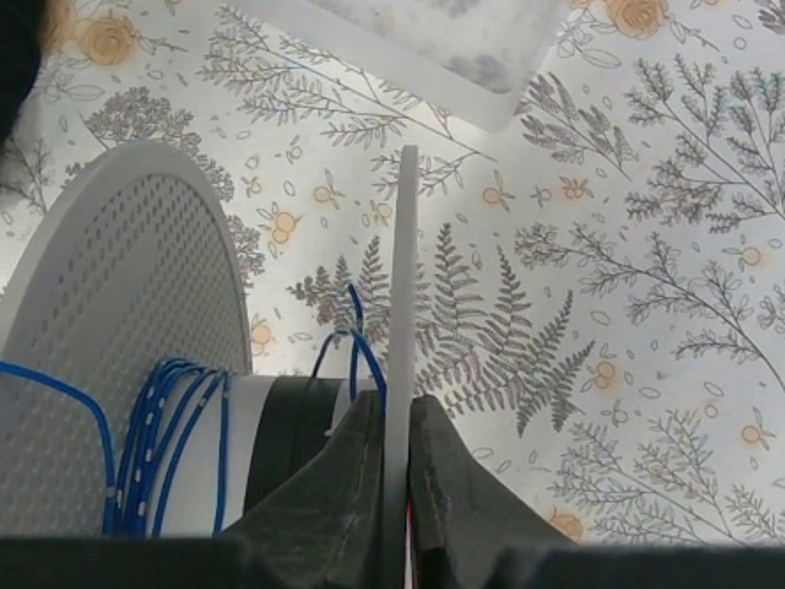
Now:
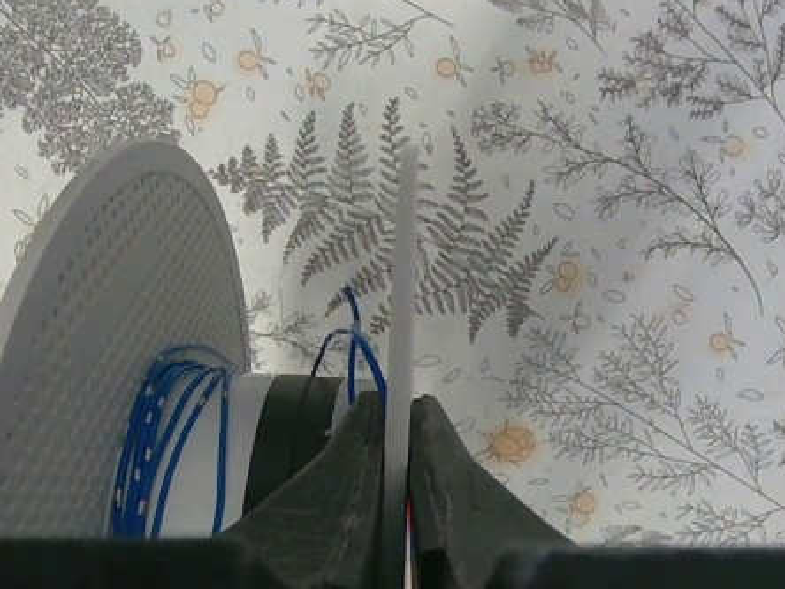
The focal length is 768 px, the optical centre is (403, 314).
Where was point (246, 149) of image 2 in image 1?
[320, 269]
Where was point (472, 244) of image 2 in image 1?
[519, 348]
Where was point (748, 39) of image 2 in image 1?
[758, 164]
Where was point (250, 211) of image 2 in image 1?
[323, 321]
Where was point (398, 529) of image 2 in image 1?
on the gripper
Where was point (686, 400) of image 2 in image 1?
[723, 489]
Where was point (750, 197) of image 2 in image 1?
[770, 301]
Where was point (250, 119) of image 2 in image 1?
[323, 243]
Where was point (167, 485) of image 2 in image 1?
moved
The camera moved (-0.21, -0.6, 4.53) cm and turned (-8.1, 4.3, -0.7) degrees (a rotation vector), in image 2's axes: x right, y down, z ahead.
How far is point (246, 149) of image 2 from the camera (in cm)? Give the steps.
Same point in image 1: (320, 269)
Lens distortion: small
Without the rotation = (320, 269) rotated by (8.1, -4.3, 0.7) degrees = (260, 156)
Parallax in x = 260 - 246 = 14 px
Pixels from centre = 260 - 403 = -143 px
Depth = (focal length * move right - pixels from centre * move ahead) / parallax = (768 * (-0.21) - (-143) * 4.53) / 14 = (-161.28 - (-647.79)) / 14 = 486.51 / 14 = 34.8 cm
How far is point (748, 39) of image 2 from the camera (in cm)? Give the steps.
Same point in image 1: (758, 164)
Lens distortion: small
Without the rotation = (758, 164) rotated by (8.1, -4.3, 0.7) degrees = (704, 58)
Parallax in x = 704 - 748 = -44 px
Pixels from centre = 704 - 403 = 301 px
Depth = (focal length * move right - pixels from centre * move ahead) / parallax = (768 * (-0.21) - 301 * 4.53) / (-44) = (-161.28 - 1363.53) / (-44) = -1524.81 / (-44) = 34.7 cm
